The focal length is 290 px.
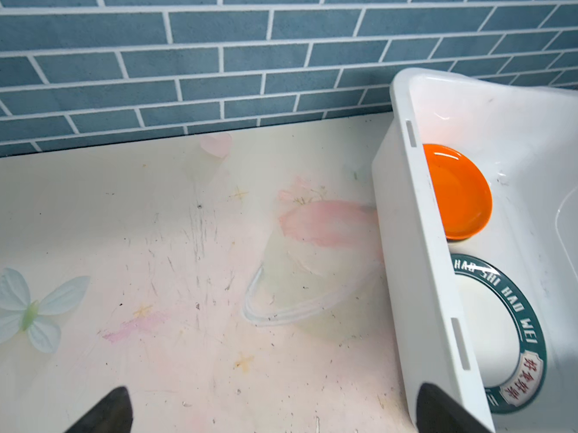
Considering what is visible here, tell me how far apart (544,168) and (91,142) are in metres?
0.708

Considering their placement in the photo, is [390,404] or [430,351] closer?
[430,351]

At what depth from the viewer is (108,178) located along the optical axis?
1.340 ft

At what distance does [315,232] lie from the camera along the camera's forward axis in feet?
1.415

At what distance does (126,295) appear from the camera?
0.345 meters

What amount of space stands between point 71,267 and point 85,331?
0.262 ft

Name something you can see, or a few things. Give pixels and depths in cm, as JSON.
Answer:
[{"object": "orange plate", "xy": [457, 194], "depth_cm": 46.8}]

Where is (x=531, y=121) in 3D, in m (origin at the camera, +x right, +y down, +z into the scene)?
(0.353, -0.128, 0.456)

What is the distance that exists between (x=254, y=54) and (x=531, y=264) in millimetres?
508

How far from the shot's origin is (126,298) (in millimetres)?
344

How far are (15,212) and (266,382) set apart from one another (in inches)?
15.15

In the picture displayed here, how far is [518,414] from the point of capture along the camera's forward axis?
369 mm

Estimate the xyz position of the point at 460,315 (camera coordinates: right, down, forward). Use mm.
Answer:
(144, 80, 253)

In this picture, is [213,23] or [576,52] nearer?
[213,23]

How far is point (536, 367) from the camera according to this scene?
0.374 metres

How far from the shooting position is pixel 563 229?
458 millimetres

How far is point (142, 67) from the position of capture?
369 mm

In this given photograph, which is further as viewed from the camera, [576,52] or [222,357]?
[576,52]
